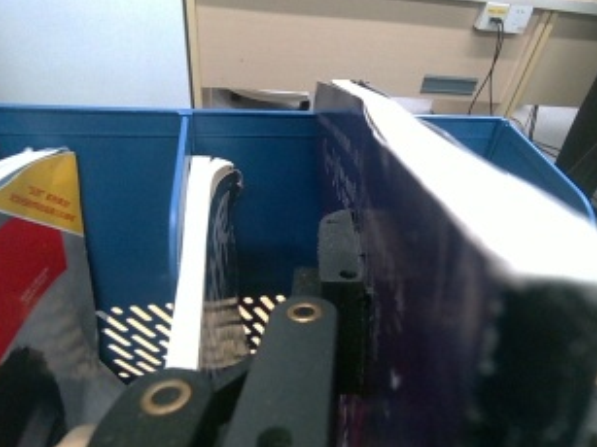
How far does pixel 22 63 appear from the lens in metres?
1.283

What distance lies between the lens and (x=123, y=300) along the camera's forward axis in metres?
0.264

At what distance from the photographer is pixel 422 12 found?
4.343 ft

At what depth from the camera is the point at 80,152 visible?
0.639ft

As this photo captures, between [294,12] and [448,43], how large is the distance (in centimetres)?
53.6

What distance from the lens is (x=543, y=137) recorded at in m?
1.829

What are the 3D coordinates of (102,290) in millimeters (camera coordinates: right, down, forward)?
(-114, 39, 254)

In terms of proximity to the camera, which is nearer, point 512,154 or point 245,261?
point 512,154

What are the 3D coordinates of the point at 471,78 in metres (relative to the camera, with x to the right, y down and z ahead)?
(0.635, -0.531, 1.499)

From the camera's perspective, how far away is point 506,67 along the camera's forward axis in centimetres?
147.9

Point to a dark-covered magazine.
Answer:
(456, 280)

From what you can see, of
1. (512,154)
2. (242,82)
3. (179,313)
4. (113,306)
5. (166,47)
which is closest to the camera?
(179,313)

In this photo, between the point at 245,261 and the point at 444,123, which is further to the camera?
the point at 245,261

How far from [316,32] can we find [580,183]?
3.546 ft

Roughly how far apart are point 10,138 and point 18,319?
7.7cm

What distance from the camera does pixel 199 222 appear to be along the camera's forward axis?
0.160 metres

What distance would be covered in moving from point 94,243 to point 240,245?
0.249 feet

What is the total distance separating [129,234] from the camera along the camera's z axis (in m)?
0.229
